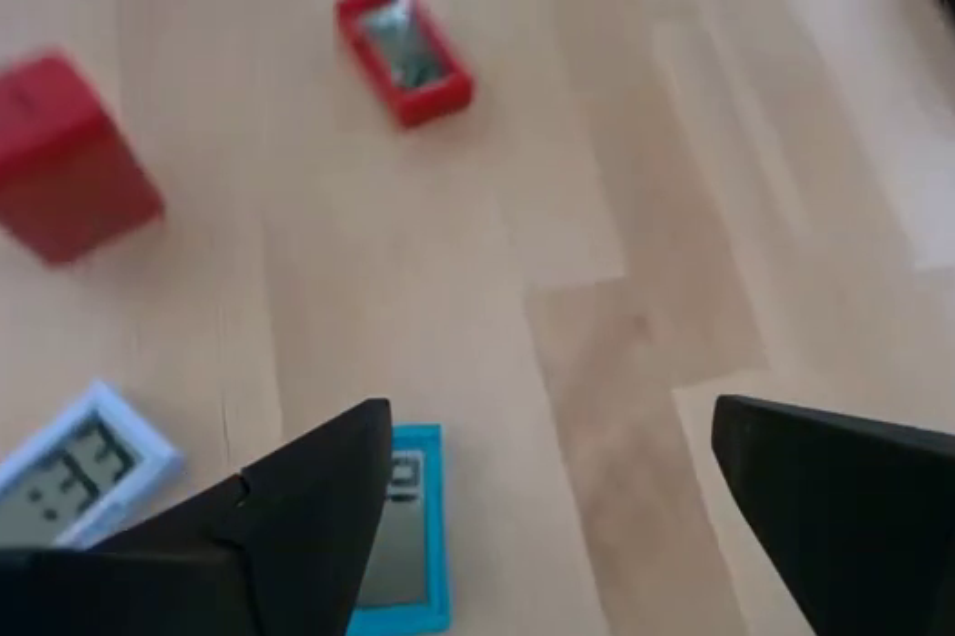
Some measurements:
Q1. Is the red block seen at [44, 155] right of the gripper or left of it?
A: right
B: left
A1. B

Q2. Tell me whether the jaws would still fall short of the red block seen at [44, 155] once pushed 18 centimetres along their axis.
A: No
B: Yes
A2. A

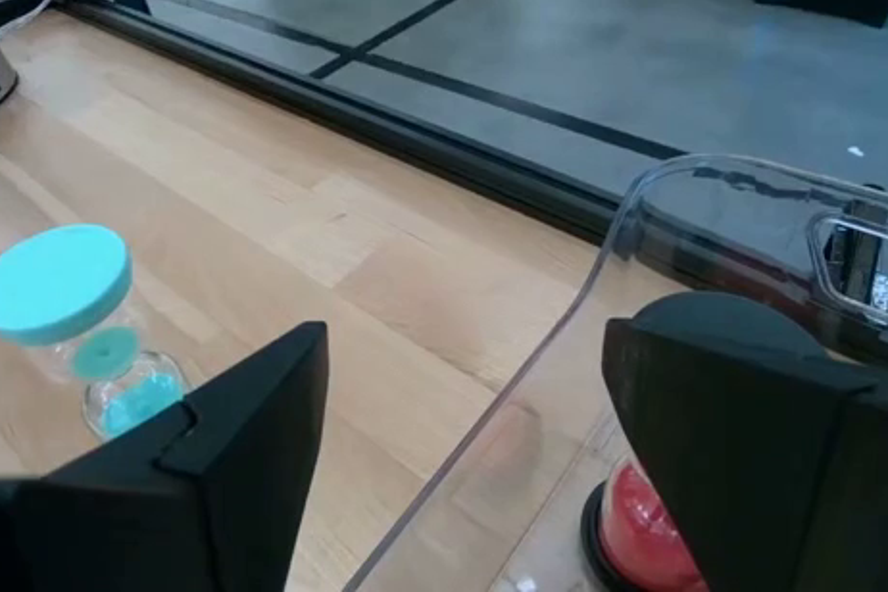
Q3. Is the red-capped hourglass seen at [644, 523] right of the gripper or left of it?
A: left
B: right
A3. B

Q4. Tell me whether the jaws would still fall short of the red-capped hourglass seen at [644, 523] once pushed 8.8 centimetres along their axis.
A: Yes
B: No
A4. B

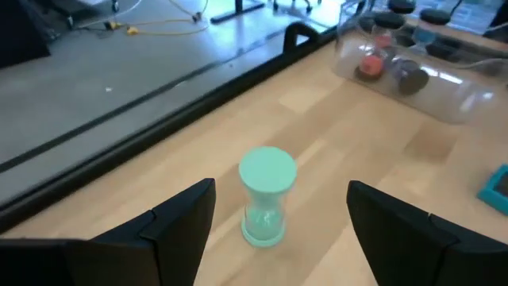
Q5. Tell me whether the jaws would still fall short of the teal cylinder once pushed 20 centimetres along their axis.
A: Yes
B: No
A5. B

